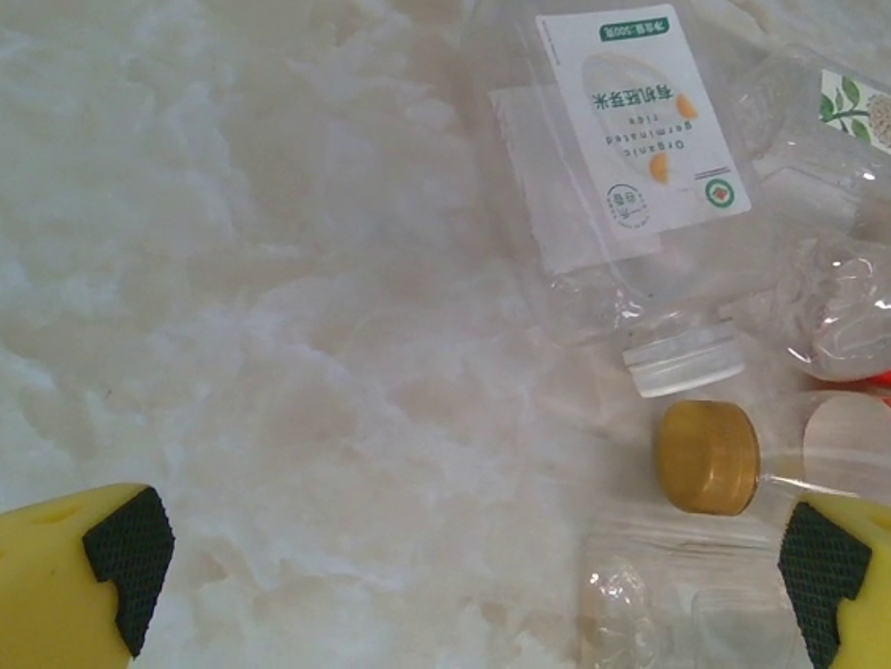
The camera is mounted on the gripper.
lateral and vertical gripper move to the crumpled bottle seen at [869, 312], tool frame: Right 14.9 cm, then down 3.7 cm.
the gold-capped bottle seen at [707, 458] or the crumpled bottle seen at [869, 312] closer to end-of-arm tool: The gold-capped bottle.
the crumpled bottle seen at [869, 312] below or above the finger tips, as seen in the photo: Above.
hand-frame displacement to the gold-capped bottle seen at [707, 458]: Right 7.8 cm, then down 6.9 cm, then forward 9.4 cm.
